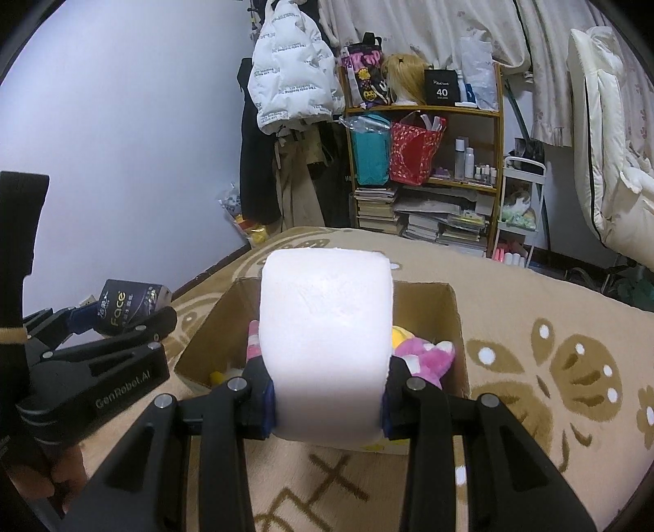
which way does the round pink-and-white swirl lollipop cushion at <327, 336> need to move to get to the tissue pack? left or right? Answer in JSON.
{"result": "left"}
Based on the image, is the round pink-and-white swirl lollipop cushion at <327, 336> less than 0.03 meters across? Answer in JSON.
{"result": false}
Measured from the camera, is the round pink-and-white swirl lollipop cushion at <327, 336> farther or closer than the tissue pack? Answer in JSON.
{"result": "closer"}
